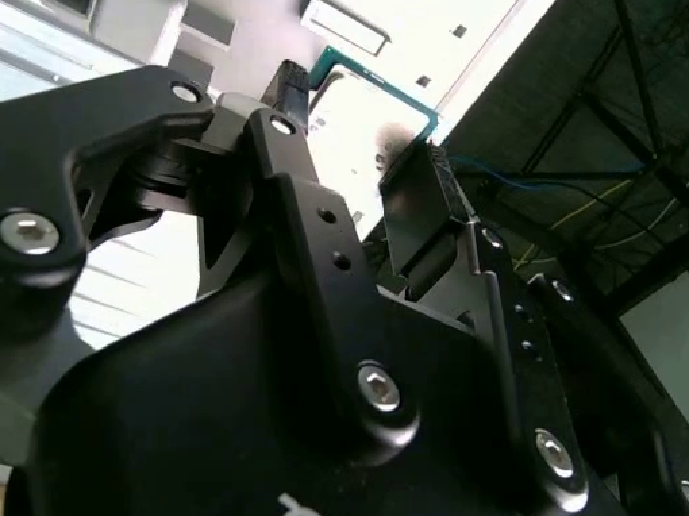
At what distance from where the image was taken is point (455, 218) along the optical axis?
131 mm

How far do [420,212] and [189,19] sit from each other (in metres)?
0.229

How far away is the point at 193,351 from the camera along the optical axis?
0.067 meters

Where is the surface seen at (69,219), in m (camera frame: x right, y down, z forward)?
(-0.036, -0.005, 0.067)

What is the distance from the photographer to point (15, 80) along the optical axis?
0.341 meters

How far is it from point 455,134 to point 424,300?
1.270 m

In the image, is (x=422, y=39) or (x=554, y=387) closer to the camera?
(x=554, y=387)

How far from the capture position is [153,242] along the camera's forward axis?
44.4cm

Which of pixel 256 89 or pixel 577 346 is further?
pixel 256 89

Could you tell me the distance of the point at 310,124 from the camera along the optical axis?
147mm

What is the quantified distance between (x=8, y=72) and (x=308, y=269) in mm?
361

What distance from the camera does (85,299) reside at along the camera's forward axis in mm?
482

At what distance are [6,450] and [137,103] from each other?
2.40 inches

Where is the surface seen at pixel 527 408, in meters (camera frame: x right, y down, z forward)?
(0.027, 0.022, 0.082)

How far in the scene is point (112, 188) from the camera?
10.2 centimetres

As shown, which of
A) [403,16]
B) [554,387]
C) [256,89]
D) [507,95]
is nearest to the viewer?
[554,387]

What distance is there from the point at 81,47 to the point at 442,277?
0.317 m

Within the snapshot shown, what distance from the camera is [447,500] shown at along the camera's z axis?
7.1 cm

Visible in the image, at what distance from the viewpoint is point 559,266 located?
1.623m

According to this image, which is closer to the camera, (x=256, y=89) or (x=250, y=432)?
(x=250, y=432)

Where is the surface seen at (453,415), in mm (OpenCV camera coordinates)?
(16, 24, 83)

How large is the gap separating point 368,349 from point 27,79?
370 mm

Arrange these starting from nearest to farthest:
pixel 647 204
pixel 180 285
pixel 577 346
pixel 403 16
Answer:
pixel 577 346, pixel 403 16, pixel 180 285, pixel 647 204
